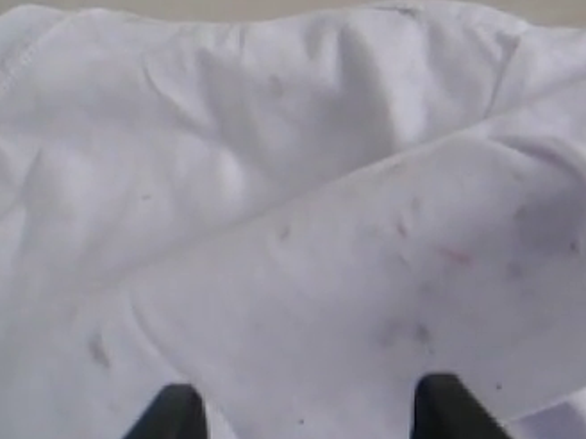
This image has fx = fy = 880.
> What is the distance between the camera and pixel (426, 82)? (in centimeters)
Around 20.6 cm.
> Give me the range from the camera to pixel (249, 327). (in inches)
It's 7.9 in away.
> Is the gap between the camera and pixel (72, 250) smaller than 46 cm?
Yes
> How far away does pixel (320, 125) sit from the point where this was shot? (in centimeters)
It's 22.2 cm away.
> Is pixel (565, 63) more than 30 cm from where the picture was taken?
No
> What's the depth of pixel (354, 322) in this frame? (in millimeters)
I'd estimate 199 mm.
